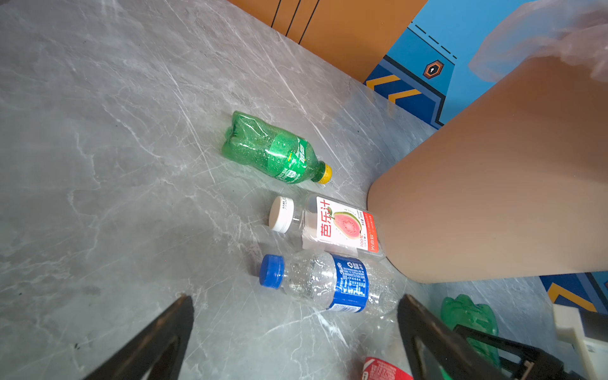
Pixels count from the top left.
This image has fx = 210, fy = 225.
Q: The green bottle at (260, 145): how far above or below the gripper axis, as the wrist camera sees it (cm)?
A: up 1.5 cm
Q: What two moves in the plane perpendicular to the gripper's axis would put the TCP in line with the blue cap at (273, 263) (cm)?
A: left 2.1 cm, then down 7.4 cm
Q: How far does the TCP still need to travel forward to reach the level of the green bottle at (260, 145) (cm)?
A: 18.5 cm
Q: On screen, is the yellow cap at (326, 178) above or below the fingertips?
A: above
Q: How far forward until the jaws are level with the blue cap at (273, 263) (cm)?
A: 9.9 cm
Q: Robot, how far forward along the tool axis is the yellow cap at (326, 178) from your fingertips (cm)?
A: 23.3 cm
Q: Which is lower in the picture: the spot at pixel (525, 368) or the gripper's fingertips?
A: the spot at pixel (525, 368)
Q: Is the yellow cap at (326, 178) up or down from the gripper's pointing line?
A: down
